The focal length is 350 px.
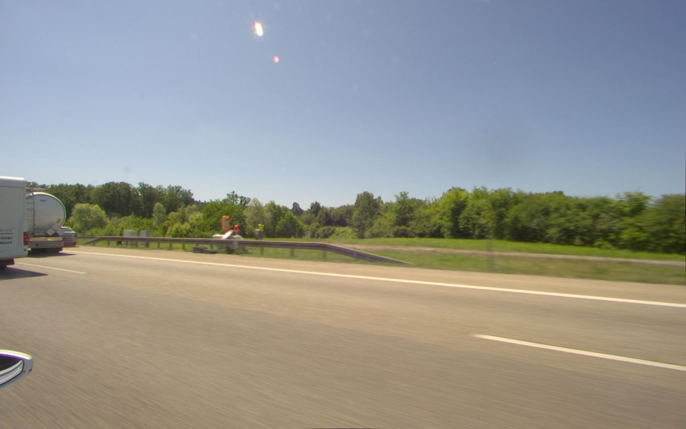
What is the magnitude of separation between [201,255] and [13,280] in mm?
7997

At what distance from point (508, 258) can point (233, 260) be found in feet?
39.1

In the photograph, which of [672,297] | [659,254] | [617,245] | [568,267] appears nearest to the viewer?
[672,297]

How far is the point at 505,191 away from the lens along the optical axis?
97.3 feet

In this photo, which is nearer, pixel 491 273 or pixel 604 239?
pixel 491 273

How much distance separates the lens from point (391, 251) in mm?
19873

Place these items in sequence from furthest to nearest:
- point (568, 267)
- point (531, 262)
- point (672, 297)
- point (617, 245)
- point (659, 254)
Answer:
1. point (617, 245)
2. point (659, 254)
3. point (531, 262)
4. point (568, 267)
5. point (672, 297)

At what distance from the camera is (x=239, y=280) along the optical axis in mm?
9555

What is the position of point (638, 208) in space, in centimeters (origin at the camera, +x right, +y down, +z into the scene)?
(1946, -81, 2311)

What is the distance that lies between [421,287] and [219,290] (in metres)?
4.73

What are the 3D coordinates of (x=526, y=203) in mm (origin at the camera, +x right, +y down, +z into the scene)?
(15934, -1424, 30626)

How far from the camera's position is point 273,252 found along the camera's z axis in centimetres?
1966

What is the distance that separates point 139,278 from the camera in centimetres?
968

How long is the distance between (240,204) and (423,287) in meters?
69.5

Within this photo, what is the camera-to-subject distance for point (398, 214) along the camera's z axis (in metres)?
46.9

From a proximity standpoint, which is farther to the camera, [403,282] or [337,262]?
[337,262]

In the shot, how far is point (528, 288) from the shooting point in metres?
8.42

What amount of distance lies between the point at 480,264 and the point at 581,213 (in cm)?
1647

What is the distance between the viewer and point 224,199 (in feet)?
243

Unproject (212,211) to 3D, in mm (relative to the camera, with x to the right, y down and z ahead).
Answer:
(-28272, -2068, 75422)

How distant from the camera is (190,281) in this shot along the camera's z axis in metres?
9.18

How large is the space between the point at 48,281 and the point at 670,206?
2960 cm
